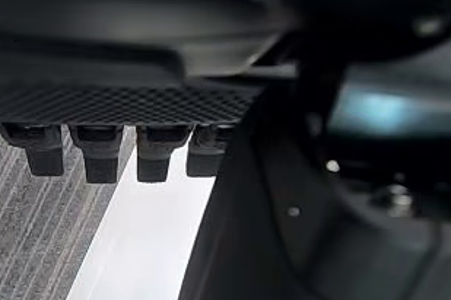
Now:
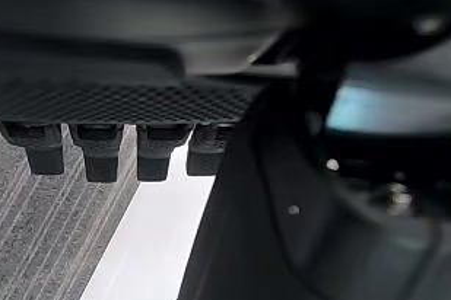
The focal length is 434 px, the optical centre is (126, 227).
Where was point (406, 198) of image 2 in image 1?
on the gripper
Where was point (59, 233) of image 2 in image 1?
[55, 205]
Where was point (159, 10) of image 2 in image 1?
on the gripper
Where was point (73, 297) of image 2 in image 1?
[73, 267]
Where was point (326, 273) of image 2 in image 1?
on the gripper
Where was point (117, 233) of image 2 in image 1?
[112, 202]
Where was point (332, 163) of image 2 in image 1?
on the gripper
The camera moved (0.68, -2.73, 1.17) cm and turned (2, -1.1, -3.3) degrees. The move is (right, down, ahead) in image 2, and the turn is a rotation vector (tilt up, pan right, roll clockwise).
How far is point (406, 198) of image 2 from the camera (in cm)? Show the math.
In image 1: it moves with the camera, so can't triangulate
Estimated depth ≈ 4.3 cm
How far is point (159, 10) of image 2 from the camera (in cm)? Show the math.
In image 1: it moves with the camera, so can't triangulate
Estimated depth ≈ 4.6 cm
